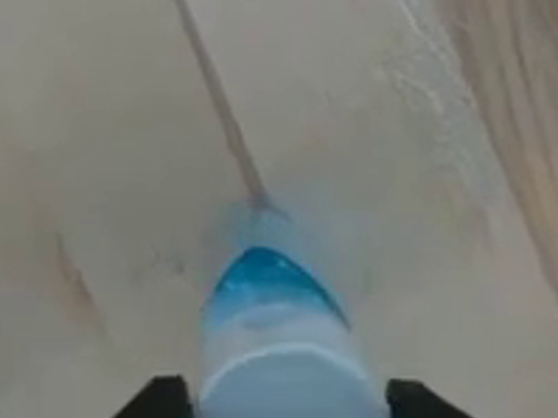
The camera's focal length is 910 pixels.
In this image, the depth of pixel x=365, y=220 is roughly 18.3 centimetres.
From pixel x=91, y=169 to pixel x=4, y=93 it is 2.4 centimetres.
The camera is separated from pixel x=91, y=169 by 18.7 centimetres.
From the lens, pixel x=124, y=329 is about 19.2 centimetres away.
